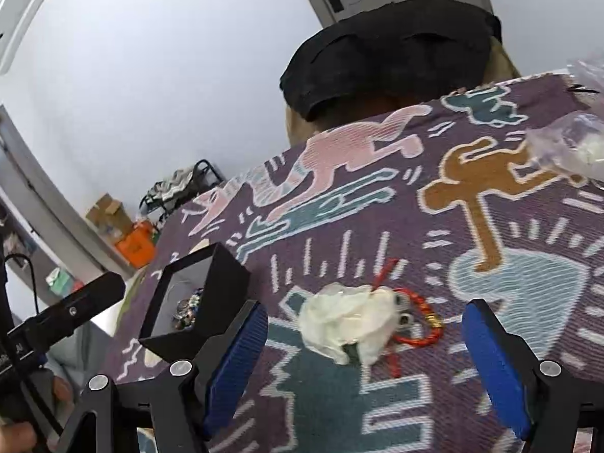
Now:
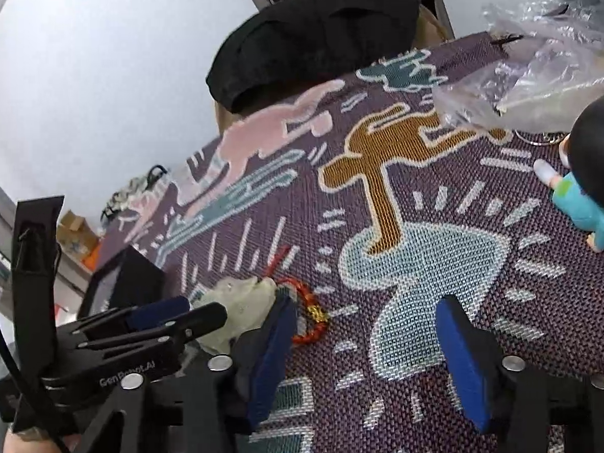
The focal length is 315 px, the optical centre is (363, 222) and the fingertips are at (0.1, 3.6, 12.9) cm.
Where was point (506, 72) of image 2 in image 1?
[584, 122]
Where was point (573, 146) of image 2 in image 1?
out of view
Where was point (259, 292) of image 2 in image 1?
[378, 300]
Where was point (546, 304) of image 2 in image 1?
out of view
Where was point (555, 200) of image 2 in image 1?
out of view
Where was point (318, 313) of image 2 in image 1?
[435, 320]
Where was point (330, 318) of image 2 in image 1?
[444, 324]
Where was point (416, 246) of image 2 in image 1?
[516, 268]
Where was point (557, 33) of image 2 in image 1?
out of view
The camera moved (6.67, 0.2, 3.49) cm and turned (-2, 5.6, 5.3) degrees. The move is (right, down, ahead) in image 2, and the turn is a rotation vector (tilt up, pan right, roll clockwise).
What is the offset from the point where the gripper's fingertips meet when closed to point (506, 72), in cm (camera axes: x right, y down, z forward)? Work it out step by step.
In image 1: (584, 122)
Lens distortion: too large to triangulate
Depth by eye ≈ 24.2 cm
Right of the camera ≈ 13.0 cm
Down from the camera ≈ -13.7 cm
Offset = (right, down, depth) - fingertips = (13.0, -13.7, 24.2) - (0.1, 3.6, 12.9) = (12.9, -17.3, 11.3) cm
Between the fingers? no
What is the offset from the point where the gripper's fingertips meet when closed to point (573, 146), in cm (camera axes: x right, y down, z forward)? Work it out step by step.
In image 1: out of view, so can't triangulate
Depth by eye ≈ 12.5 cm
Right of the camera ≈ 10.2 cm
Down from the camera ≈ -3.7 cm
Offset = (right, down, depth) - fingertips = (10.2, -3.7, 12.5) - (0.1, 3.6, 12.9) = (10.1, -7.3, -0.4) cm
Between the fingers? no
